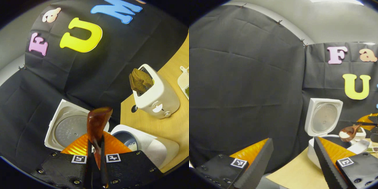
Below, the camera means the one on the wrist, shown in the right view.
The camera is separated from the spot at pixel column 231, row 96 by 0.563 m.
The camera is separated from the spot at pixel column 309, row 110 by 0.475 m.
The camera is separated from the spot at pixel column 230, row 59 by 0.529 m.
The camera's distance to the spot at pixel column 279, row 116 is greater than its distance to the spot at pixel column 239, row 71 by 0.316 m.
